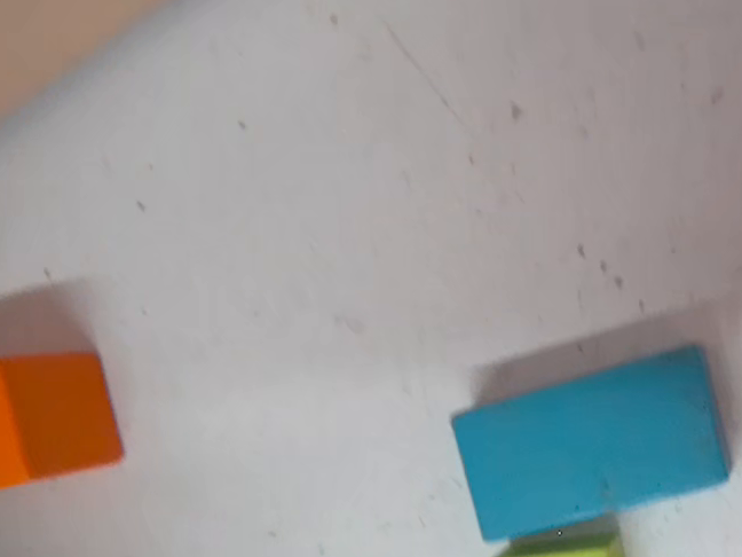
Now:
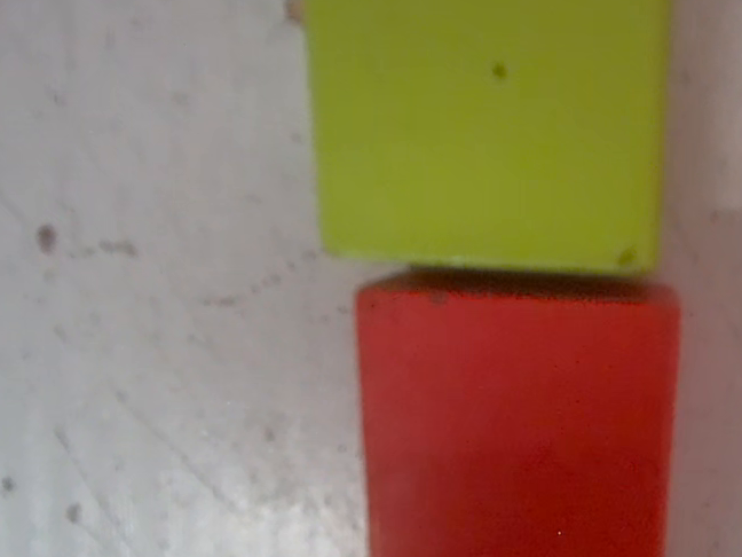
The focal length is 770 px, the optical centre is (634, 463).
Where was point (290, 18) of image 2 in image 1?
out of view
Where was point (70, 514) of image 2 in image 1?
out of view
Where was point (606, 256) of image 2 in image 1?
out of view
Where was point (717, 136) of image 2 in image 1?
out of view
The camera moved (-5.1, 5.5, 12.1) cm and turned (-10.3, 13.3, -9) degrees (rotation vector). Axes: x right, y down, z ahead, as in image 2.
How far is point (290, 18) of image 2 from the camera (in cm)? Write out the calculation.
Same point in image 1: out of view, so can't triangulate
Depth by eye ≈ 7.5 cm
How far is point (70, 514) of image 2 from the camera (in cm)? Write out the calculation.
Same point in image 1: out of view, so can't triangulate
Depth by eye ≈ 9.1 cm
